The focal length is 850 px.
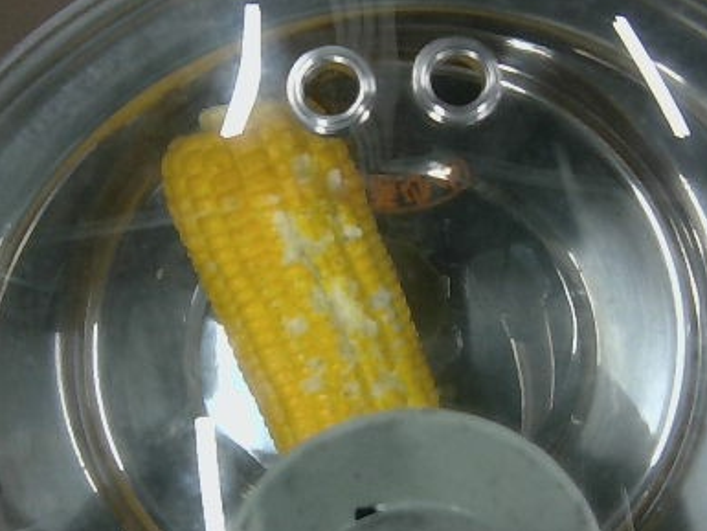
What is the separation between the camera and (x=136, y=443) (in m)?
0.275

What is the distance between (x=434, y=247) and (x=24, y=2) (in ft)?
0.540

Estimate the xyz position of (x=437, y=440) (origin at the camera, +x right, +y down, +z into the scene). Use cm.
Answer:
(1.5, 3.1, 14.8)

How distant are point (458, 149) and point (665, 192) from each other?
0.059 m

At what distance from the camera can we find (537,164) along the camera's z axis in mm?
254

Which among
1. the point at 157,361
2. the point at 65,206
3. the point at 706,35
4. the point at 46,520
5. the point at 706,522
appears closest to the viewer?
the point at 706,35

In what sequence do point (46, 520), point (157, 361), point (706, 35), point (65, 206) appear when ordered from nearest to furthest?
point (706, 35)
point (65, 206)
point (46, 520)
point (157, 361)

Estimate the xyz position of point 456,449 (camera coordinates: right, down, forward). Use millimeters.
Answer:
(18, 32, 148)

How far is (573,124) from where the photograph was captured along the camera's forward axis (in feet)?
0.767

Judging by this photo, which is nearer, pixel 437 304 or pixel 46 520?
pixel 46 520

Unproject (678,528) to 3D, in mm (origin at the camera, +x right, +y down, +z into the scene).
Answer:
(100, 81, 261)

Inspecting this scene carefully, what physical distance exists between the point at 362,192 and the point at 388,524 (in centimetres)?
11.4

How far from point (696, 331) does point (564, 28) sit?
0.379 ft

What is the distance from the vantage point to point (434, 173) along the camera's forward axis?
10.18 inches

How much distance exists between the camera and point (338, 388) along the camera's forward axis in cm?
22.2

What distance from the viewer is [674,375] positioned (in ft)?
0.878

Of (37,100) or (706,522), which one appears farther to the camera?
(706,522)

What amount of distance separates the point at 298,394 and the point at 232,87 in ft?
0.261

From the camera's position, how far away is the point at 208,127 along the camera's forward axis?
0.217 meters

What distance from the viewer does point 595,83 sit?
20.5 centimetres

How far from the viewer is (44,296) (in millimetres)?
223

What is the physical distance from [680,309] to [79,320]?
18.1 centimetres

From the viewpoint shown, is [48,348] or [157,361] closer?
[48,348]
